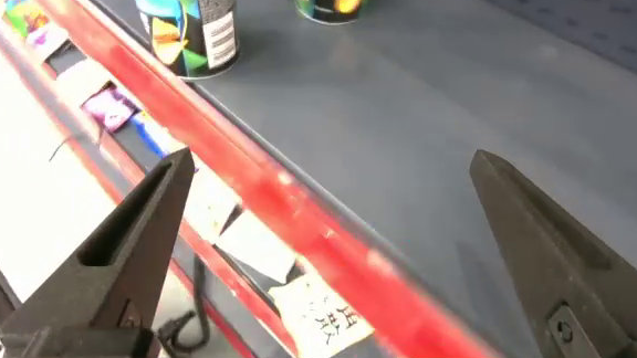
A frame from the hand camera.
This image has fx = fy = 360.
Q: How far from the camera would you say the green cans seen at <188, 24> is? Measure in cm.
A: ~22.4 centimetres
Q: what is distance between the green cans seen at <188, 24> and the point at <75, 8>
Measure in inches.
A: ~6.6 inches
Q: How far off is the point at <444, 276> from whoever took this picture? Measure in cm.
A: ~20.0 centimetres
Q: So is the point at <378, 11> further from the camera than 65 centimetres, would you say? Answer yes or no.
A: no
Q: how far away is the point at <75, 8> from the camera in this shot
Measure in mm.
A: ~309 millimetres
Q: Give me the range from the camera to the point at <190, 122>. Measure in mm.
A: ~268 millimetres
